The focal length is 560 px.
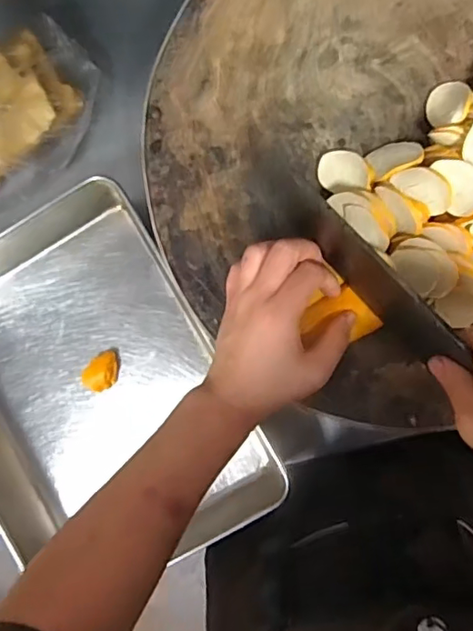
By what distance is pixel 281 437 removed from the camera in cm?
56.0

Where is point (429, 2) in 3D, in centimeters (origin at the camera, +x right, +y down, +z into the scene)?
(16.1, -26.1, 45.2)

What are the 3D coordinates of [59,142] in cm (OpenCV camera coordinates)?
(-17.6, -17.3, 55.8)

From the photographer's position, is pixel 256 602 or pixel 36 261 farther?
pixel 36 261

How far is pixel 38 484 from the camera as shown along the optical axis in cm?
60.0

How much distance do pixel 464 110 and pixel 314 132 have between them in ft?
0.396

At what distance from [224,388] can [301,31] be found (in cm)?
31.0

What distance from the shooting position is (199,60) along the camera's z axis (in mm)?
486

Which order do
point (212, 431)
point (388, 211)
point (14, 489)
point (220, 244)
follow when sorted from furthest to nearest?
point (14, 489)
point (220, 244)
point (388, 211)
point (212, 431)

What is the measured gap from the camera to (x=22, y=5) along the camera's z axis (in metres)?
0.602

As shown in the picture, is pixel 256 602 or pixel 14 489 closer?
pixel 256 602

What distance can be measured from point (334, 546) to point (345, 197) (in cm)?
26.6

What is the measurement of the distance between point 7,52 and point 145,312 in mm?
282

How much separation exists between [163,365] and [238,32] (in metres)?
0.328

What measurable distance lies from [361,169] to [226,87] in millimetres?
140

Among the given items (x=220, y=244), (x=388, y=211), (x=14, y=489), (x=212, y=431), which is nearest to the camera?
(x=212, y=431)

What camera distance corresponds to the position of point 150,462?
1.273 ft

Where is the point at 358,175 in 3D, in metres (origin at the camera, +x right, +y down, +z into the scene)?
(0.102, -0.116, 0.460)

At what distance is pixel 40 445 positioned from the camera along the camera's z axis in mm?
611

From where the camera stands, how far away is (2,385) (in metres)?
0.618

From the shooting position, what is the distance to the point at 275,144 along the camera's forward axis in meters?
0.482

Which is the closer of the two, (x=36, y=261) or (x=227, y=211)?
(x=227, y=211)

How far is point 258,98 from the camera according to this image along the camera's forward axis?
48.2cm
